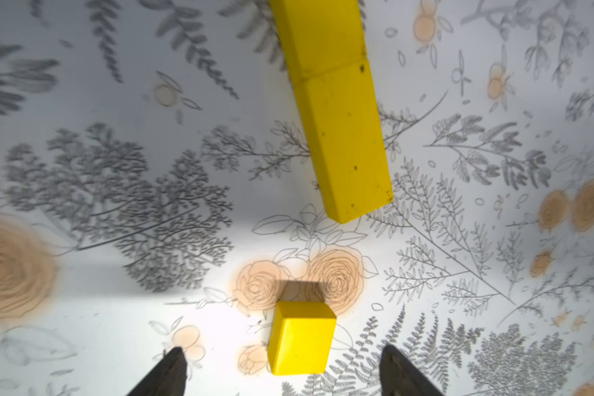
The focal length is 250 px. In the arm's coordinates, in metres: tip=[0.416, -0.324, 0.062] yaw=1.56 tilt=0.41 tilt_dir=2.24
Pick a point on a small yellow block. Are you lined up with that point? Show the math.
Small yellow block: at (304, 321)
Going straight down, the gripper lands at: (257, 306)
Offset right in the picture ≈ 0.020 m
Offset up in the picture ≈ -0.004 m
Picture right, in the arm's axes = (cos(yaw), sin(yaw)) = (cos(1.56), sin(1.56)) = (0.011, 1.000)
Picture up, in the arm's axes = (-sin(yaw), cos(yaw)) = (-1.000, 0.011)
Move = offset right · picture right + offset up · picture up = 0.020 · (0.011, 1.000) + (-0.004) · (-1.000, 0.011) = (0.004, 0.020) m
Goal = tip + move = (0.416, -0.324) + (0.004, 0.020) = (0.420, -0.304) m
Length of the move = √(0.004² + 0.020²) = 0.02040 m
Lined up (within 0.02 m)? 0.02040 ≥ 0.02, so no
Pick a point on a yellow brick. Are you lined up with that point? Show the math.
Yellow brick: at (336, 100)
Going straight down, the gripper lands at: (257, 306)
Offset right in the picture ≈ 0.030 m
Offset up in the picture ≈ 0.091 m
Picture right, in the arm's axes = (cos(yaw), sin(yaw)) = (cos(1.56), sin(1.56)) = (0.011, 1.000)
Picture up, in the arm's axes = (-sin(yaw), cos(yaw)) = (-1.000, 0.011)
Move = offset right · picture right + offset up · picture up = 0.030 · (0.011, 1.000) + 0.091 · (-1.000, 0.011) = (-0.091, 0.031) m
Goal = tip + move = (0.416, -0.324) + (-0.091, 0.031) = (0.325, -0.293) m
Length of the move = √((-0.091)² + 0.031²) = 0.096 m
Lined up (within 0.02 m)? 0.096 ≥ 0.02, so no
